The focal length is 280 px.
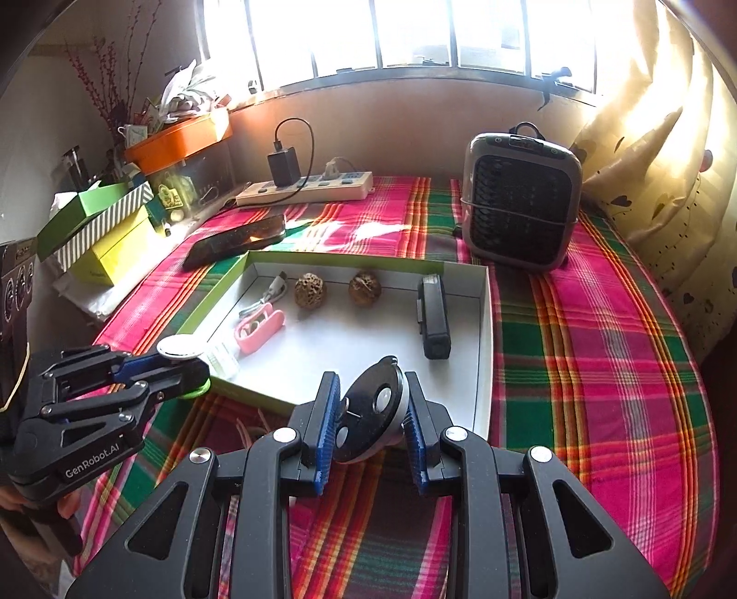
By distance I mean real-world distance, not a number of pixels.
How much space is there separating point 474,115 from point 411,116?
0.385 ft

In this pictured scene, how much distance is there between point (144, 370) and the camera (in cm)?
13.1

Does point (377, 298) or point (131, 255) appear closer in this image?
point (377, 298)

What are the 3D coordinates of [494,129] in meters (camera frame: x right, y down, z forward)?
(0.230, -0.323, 0.399)

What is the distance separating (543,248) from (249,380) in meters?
0.285

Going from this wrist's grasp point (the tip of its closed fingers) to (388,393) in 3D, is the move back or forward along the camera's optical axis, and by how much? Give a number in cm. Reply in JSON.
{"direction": "back", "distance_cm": 3.2}

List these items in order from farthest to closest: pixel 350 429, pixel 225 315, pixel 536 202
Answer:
pixel 225 315
pixel 536 202
pixel 350 429

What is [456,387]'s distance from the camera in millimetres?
182

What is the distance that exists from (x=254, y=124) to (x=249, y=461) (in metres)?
0.691

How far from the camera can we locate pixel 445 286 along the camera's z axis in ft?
0.783

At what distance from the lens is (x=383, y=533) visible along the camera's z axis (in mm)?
122

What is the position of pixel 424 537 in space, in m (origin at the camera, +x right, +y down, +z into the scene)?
(0.032, 0.127, 0.118)

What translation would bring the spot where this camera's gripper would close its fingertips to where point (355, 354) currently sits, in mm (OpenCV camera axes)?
(-9, -2, 85)

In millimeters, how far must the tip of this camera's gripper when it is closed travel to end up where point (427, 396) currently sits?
70

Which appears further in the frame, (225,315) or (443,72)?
(443,72)

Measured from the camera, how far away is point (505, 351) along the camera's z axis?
0.200m

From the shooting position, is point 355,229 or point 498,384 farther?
point 355,229

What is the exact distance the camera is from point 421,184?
1.491 ft

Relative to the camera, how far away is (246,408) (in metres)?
0.189

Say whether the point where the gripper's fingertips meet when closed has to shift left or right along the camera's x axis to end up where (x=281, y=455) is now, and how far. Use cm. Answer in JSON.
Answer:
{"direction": "left", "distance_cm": 2.5}

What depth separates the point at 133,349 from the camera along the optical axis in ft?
0.810

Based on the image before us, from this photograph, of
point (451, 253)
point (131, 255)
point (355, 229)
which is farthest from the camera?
point (131, 255)

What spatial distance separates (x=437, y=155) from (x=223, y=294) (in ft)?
1.468

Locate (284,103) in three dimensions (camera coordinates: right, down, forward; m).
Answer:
(-0.175, -0.440, 0.474)

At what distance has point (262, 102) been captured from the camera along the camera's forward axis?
1.592 feet

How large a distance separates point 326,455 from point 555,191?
0.840 ft

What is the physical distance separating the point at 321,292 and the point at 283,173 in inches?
12.33
